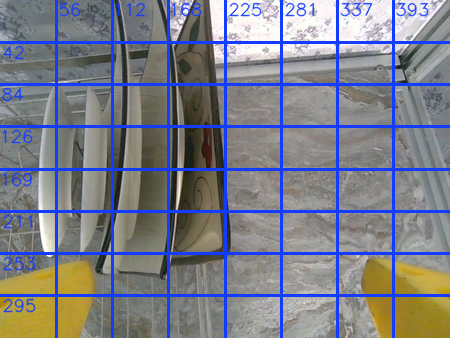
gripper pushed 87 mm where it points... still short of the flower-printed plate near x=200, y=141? Yes.
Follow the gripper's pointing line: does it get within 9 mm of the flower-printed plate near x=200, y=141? No.
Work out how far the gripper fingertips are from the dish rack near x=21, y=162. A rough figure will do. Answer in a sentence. That's about 435 mm.
